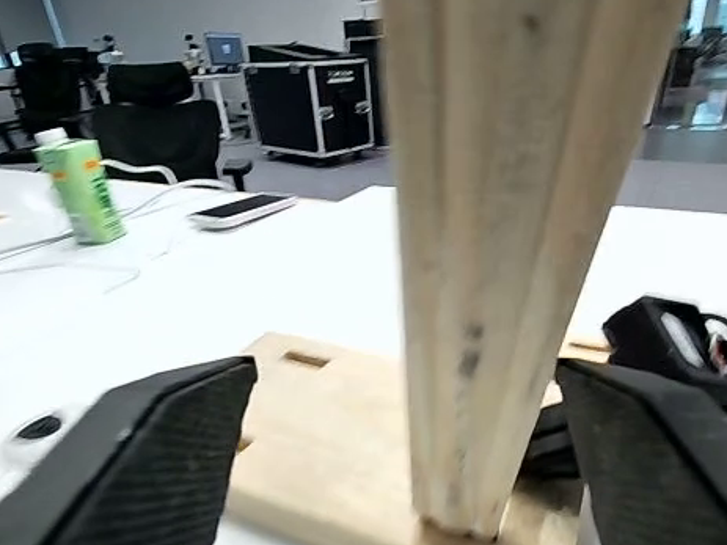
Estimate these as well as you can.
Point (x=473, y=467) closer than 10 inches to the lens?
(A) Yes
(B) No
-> A
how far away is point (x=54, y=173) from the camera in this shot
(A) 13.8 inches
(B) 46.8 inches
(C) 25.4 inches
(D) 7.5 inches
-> C
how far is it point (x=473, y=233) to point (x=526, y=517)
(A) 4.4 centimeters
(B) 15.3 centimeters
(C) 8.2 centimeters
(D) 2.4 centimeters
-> B
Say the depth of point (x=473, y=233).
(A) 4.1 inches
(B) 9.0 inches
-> A
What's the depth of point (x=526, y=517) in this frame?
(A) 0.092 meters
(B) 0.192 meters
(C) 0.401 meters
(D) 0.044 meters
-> B
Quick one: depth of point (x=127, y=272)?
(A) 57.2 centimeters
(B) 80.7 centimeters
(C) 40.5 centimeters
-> A
